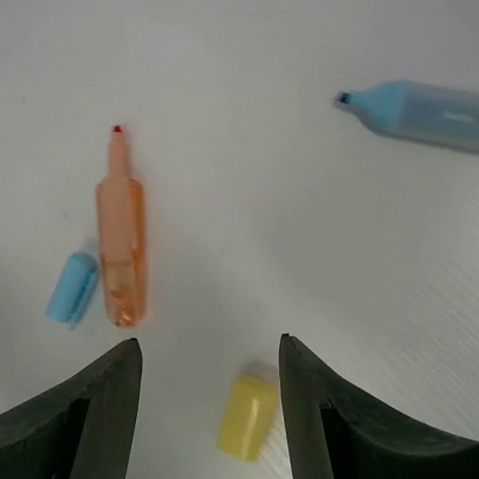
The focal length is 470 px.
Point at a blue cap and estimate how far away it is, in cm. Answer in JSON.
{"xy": [79, 274], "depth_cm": 27.0}
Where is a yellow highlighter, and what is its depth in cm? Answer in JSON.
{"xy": [253, 399], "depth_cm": 23.5}
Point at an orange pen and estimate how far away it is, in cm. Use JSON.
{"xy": [120, 192], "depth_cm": 25.9}
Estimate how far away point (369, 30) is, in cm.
22.4
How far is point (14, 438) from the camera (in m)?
0.07
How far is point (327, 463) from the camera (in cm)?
7.8
